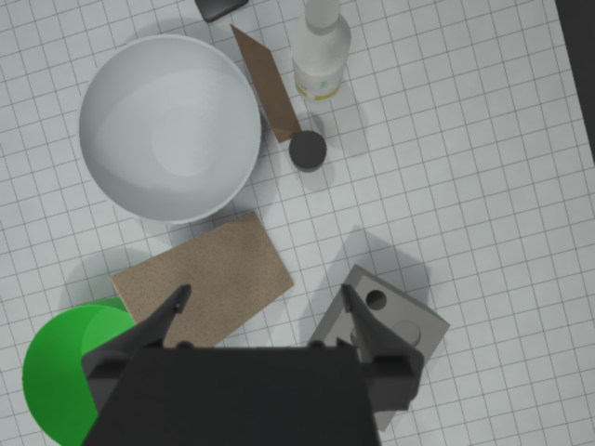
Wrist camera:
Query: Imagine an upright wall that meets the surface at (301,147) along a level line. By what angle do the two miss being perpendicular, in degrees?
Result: 0 deg
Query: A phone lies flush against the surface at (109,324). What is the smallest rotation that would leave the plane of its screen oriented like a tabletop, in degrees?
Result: 0 deg
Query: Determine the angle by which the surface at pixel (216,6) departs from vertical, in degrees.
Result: 90 deg
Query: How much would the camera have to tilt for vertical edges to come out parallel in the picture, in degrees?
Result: 87 deg
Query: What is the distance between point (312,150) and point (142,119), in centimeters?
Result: 24cm
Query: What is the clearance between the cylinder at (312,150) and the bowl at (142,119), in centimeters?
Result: 3cm
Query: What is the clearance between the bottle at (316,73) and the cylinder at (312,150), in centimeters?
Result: 5cm
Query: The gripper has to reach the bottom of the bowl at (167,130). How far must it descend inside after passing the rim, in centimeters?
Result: 6cm
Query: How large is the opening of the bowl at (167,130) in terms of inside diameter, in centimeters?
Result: 22cm
